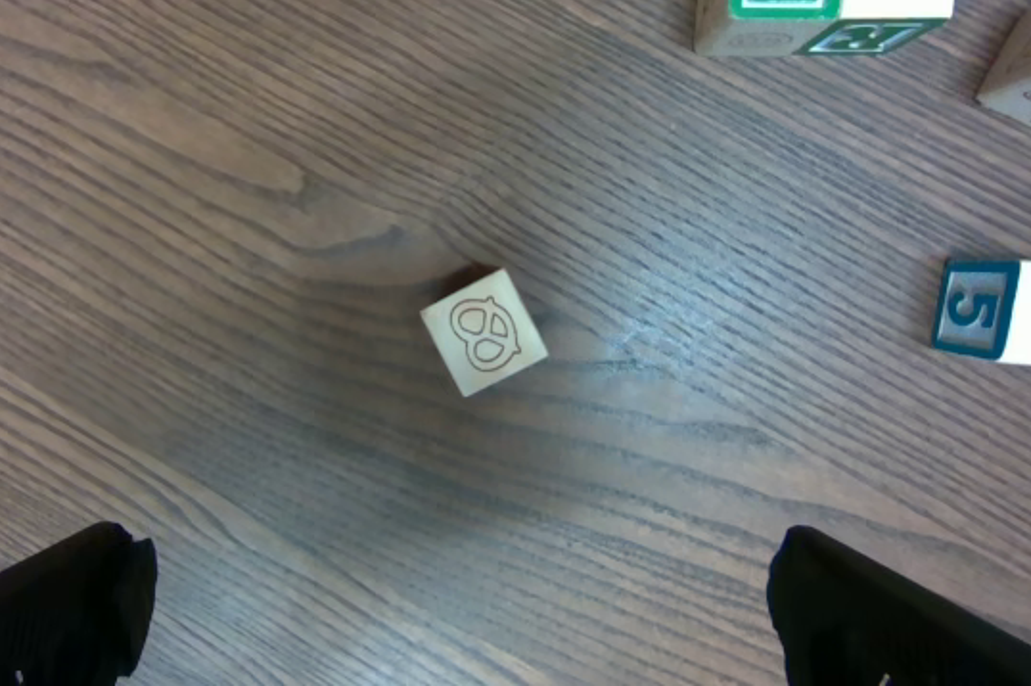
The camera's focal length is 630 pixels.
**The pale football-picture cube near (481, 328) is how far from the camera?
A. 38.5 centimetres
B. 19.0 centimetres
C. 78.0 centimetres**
B.

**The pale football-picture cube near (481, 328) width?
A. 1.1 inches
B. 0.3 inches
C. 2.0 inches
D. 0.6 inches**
A.

